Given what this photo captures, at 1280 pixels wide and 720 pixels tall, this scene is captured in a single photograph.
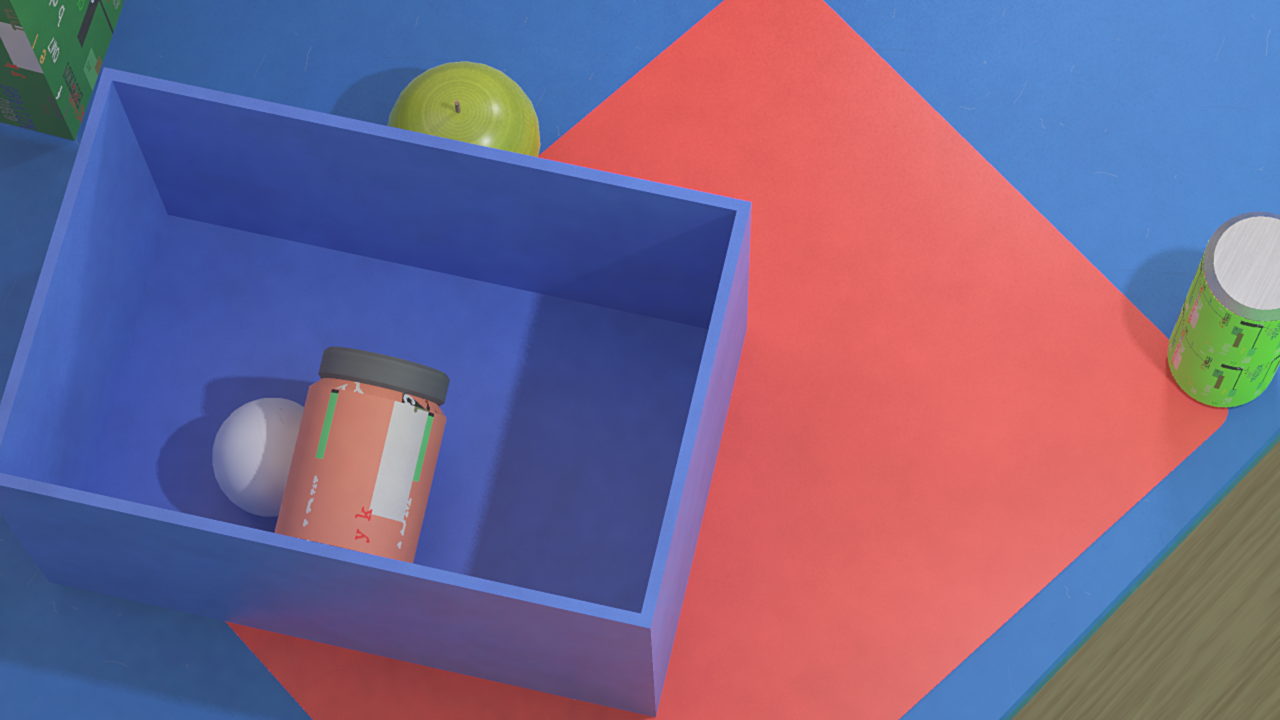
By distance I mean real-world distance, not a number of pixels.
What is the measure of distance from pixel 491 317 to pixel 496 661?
0.617 ft

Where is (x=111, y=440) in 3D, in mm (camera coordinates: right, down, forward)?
(-258, 39, 1644)

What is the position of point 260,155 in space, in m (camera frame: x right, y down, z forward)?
(-0.177, -0.095, 1.571)

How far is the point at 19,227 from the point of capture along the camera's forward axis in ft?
5.529

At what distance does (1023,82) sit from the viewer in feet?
5.580

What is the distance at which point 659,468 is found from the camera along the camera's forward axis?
5.362 ft

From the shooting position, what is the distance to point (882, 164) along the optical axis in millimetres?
1687

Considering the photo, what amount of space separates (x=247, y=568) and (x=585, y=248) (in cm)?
22.5

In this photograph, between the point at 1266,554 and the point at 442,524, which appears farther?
the point at 1266,554

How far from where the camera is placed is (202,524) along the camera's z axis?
1.455m

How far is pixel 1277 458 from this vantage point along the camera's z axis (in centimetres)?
242.3

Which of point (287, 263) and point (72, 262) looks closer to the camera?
point (72, 262)

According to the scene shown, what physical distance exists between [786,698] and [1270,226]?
0.317 m

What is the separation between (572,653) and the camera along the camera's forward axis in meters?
1.513

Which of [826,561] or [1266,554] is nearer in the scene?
[826,561]

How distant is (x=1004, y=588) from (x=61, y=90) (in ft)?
1.706

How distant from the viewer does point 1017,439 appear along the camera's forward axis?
1.639 m

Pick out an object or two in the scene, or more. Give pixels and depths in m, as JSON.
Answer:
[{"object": "jar", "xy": [365, 454], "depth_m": 1.538}, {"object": "ball", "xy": [257, 453], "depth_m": 1.582}]
